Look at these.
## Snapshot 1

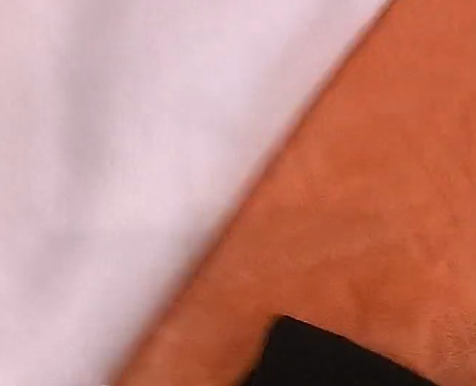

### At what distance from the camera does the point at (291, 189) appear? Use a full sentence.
The z-distance from the camera to the point at (291, 189) is 0.204 meters.

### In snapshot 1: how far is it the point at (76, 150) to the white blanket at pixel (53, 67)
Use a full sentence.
From the point at (76, 150) to the white blanket at pixel (53, 67) it is 0.040 meters.

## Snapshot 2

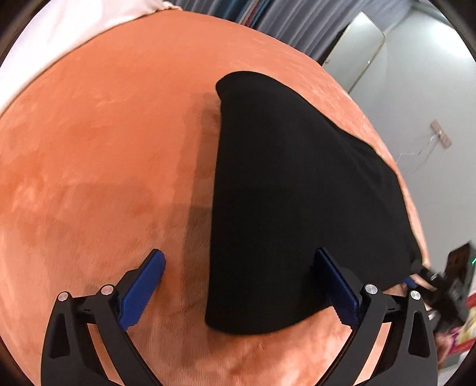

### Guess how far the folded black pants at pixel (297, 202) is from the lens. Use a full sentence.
The estimated depth of the folded black pants at pixel (297, 202) from the camera is 0.109 meters.

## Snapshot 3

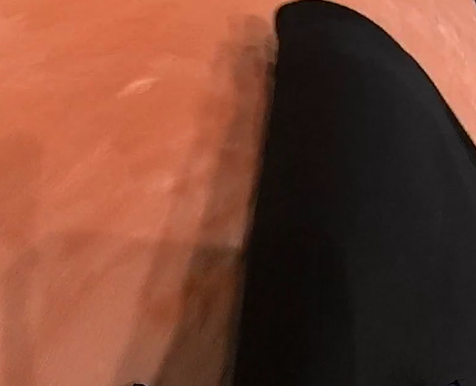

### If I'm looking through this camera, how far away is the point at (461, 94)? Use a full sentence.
The distance from the camera to the point at (461, 94) is 0.350 meters.

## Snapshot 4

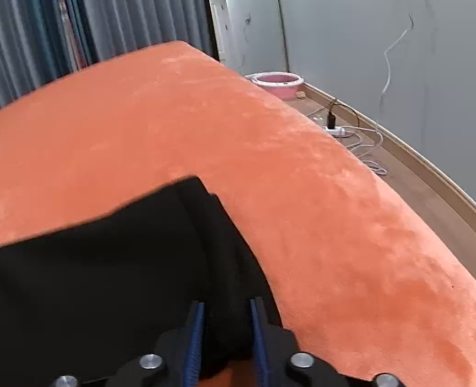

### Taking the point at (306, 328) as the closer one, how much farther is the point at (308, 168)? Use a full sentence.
Compared with the point at (306, 328), the point at (308, 168) is farther from the lens by 0.098 meters.

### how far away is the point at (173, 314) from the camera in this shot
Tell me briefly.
The camera depth at the point at (173, 314) is 0.119 meters.

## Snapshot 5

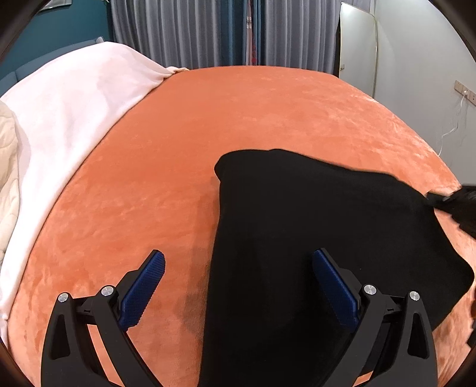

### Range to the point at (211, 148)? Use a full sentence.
The camera is separated from the point at (211, 148) by 0.278 meters.

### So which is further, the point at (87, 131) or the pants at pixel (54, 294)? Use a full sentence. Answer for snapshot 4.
Given the point at (87, 131) and the pants at pixel (54, 294), the farther one from the lens is the point at (87, 131).

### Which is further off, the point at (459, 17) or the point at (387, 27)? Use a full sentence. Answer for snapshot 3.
Of the point at (459, 17) and the point at (387, 27), the one sitting further away is the point at (459, 17).

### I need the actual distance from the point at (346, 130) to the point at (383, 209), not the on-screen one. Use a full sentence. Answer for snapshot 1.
Measured point to point, the point at (346, 130) and the point at (383, 209) are 0.055 meters apart.

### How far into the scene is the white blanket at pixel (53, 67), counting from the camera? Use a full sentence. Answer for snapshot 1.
The camera is separated from the white blanket at pixel (53, 67) by 0.185 meters.

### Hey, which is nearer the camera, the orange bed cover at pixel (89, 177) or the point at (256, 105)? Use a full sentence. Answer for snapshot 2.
For the orange bed cover at pixel (89, 177) versus the point at (256, 105), closer to the camera is the orange bed cover at pixel (89, 177).

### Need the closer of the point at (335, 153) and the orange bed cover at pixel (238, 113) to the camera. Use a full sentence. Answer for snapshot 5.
Out of the point at (335, 153) and the orange bed cover at pixel (238, 113), closest to the camera is the point at (335, 153).

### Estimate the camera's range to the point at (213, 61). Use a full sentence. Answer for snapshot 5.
Looking through the camera, the point at (213, 61) is about 1.272 meters away.

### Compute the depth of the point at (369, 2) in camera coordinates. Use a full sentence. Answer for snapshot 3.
Along the camera's viewing axis, the point at (369, 2) is 0.300 meters out.

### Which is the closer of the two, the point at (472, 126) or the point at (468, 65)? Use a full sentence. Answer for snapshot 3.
Comparing the point at (472, 126) and the point at (468, 65), the smaller distance from the camera belongs to the point at (472, 126).

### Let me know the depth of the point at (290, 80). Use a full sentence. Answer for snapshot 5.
In camera coordinates, the point at (290, 80) has a depth of 0.640 meters.

